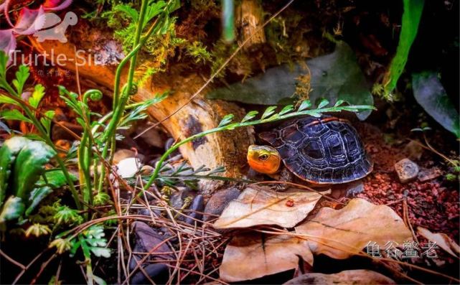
From where the picture was taken, the dry stick near column 407, row 219 is about 370 millimeters away.
From where the picture was taken, the driftwood log is about 486 millimeters away.
The distance from the camera to the rock near column 148, row 245 is 352 millimeters.
As for the turtle shell and the point at column 0, row 45, the farther away is the turtle shell.
The depth at the large green leaf near column 322, row 82 is 502 millimeters.
The real-world distance between the white rock near column 125, row 155 and the driftwood log near column 177, row 98 is approximately 100 millimeters.
